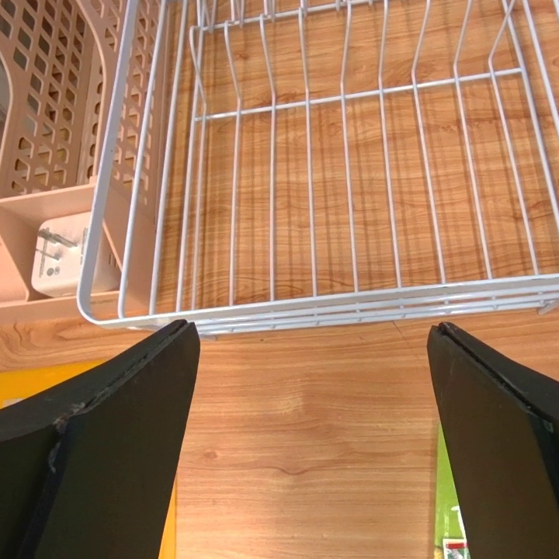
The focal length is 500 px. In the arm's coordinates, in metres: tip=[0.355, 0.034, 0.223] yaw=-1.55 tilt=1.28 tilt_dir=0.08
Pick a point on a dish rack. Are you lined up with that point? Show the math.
Dish rack: at (408, 177)
Spot straight below the gripper: (369, 418)
Error right in the picture ≈ 0.039 m
Error up in the picture ≈ 0.181 m
Picture right, in the arm's axes = (cos(yaw), sin(yaw)) = (cos(-1.55), sin(-1.55)) = (0.021, -1.000)
Picture up, in the arm's axes = (-sin(yaw), cos(yaw)) = (1.000, 0.021)
Move = error right · picture right + error up · picture up = 0.039 · (0.021, -1.000) + 0.181 · (1.000, 0.021) = (0.182, -0.035) m
Target = tip + move = (0.355, 0.034) + (0.182, -0.035) = (0.537, -0.001) m
Distance to move = √(0.182² + (-0.035)²) = 0.185 m
Lined up (within 0.02 m)? 0.185 ≥ 0.02, so no
